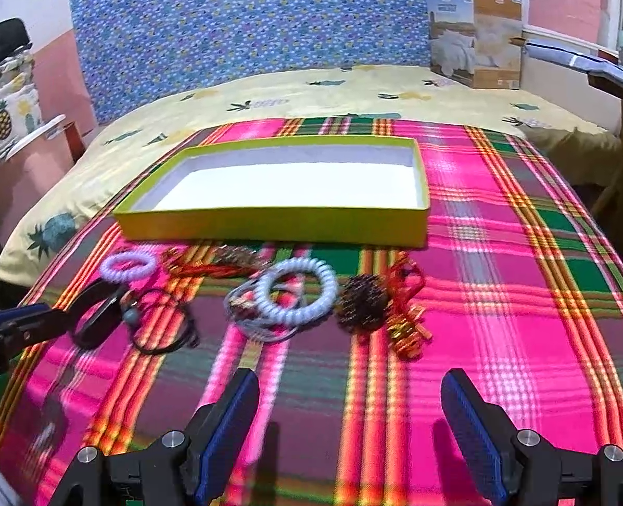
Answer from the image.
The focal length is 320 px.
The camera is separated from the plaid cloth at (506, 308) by 18 centimetres.
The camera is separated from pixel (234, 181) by 34 centimetres.
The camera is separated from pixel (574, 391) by 12 centimetres.
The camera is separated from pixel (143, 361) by 17 centimetres.
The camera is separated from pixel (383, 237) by 23 centimetres.
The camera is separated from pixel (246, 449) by 13 centimetres.
